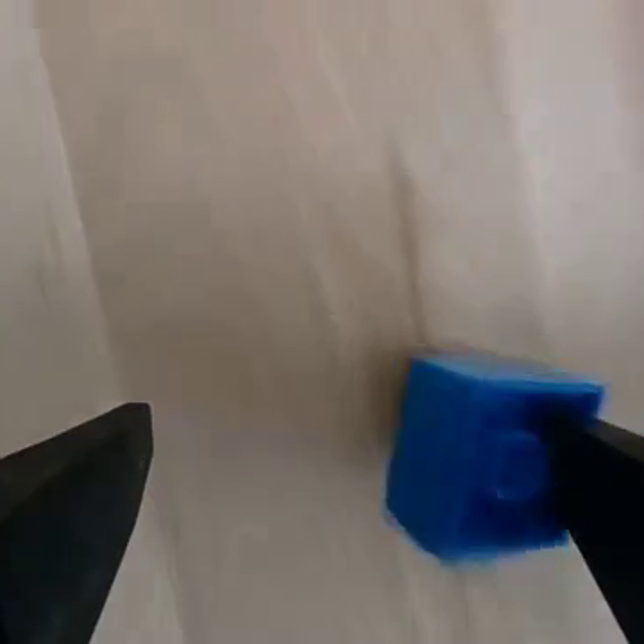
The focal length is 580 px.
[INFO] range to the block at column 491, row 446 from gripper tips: 0.024 m
